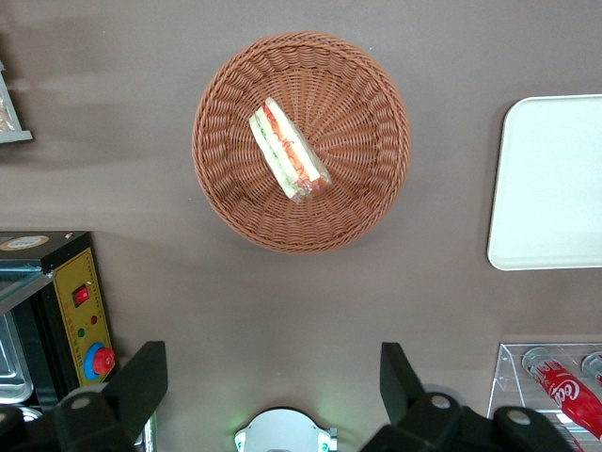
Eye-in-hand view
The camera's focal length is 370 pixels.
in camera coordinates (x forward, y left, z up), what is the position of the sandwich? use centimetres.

(44.7, 1.8, 9.7)

